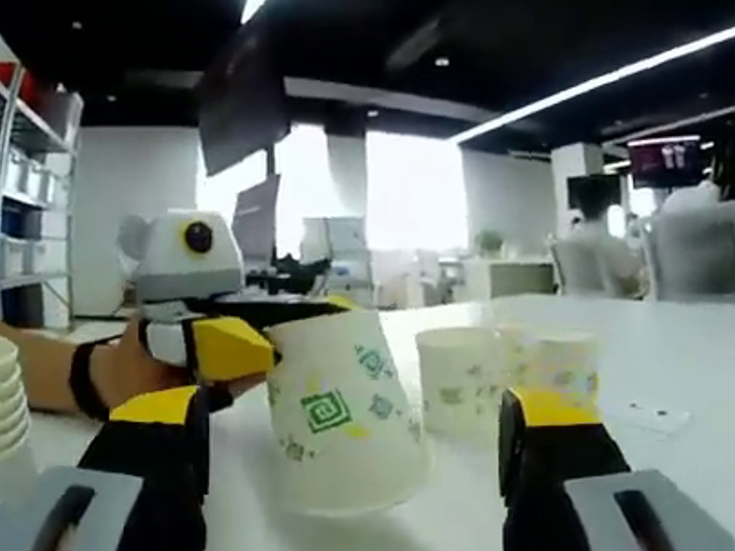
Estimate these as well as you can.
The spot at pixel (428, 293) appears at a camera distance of 480.6 cm.
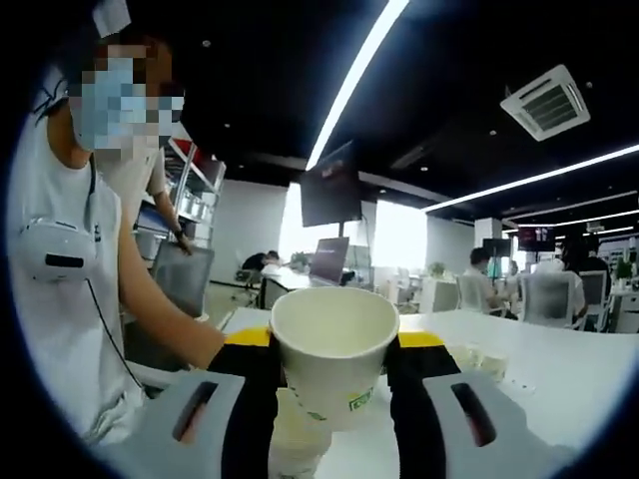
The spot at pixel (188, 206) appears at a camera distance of 214.7 cm.
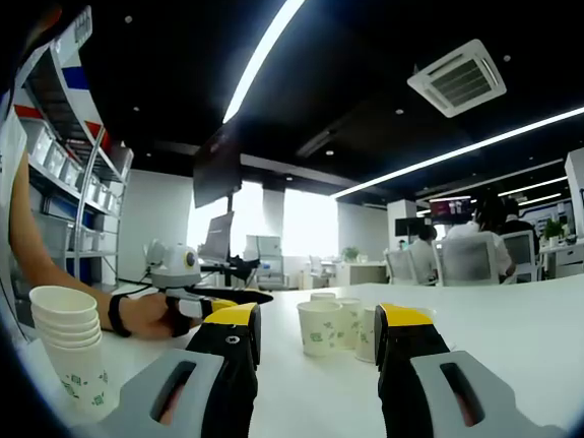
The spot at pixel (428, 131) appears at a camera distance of 281.3 cm.
